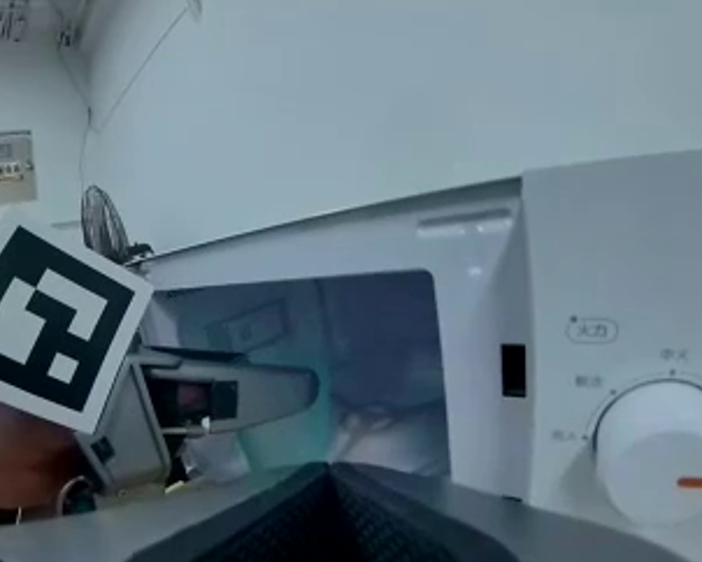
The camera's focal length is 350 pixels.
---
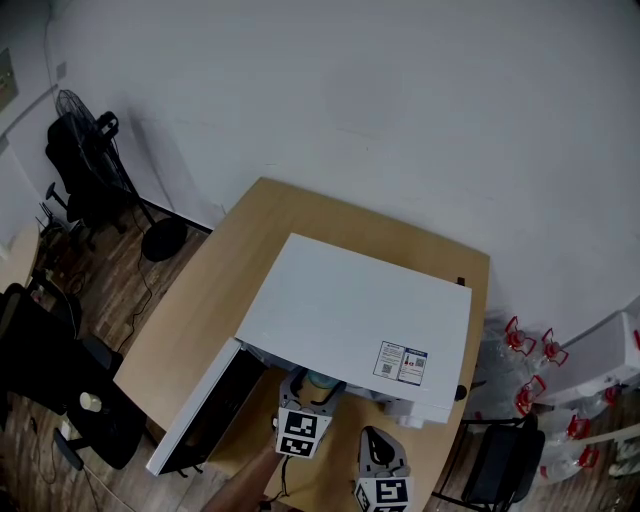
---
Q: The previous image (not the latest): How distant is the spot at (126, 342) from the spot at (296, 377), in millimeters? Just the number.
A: 99
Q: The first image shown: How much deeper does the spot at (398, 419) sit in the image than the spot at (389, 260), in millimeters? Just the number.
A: 181
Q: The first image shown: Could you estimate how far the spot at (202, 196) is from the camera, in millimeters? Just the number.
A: 1334
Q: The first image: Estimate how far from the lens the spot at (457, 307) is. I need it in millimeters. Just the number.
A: 141
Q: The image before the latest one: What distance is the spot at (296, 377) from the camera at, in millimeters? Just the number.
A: 193
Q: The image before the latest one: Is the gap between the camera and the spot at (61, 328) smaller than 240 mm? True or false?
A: true
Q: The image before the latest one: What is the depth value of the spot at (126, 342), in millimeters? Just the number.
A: 115
